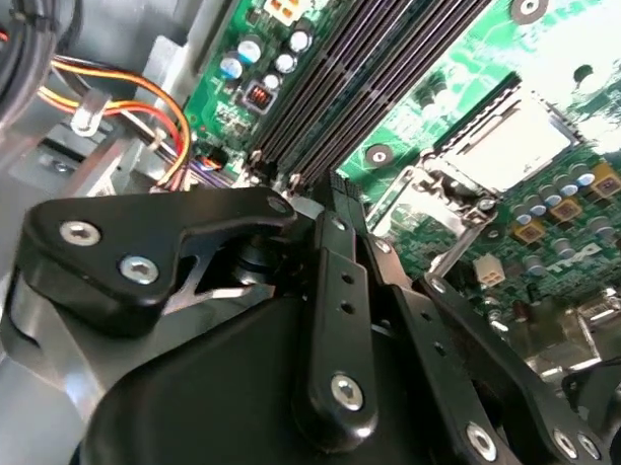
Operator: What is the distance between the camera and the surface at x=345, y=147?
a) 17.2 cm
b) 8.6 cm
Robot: a
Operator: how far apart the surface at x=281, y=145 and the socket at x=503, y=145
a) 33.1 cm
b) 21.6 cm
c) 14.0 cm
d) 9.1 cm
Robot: d
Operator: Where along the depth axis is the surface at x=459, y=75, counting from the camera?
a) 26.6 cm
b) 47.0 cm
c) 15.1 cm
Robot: c
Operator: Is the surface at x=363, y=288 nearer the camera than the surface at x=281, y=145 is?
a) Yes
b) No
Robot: a
